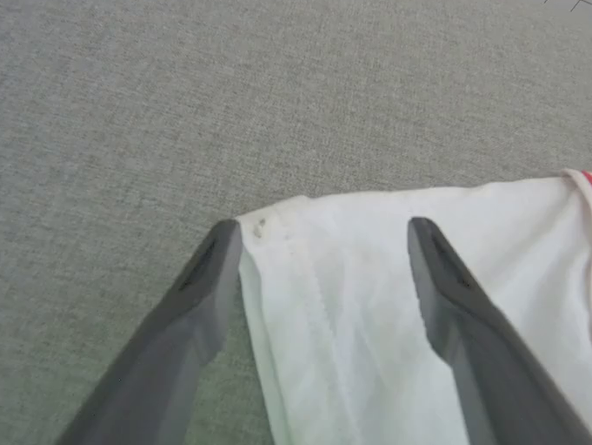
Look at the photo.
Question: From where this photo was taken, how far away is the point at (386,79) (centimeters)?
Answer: about 17.2 centimeters

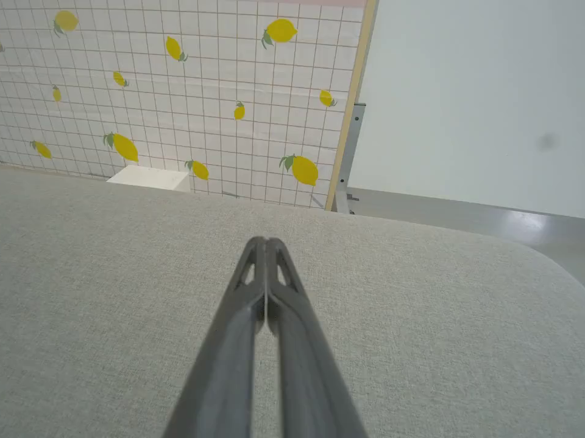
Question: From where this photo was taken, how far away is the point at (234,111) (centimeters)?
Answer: about 83.1 centimeters

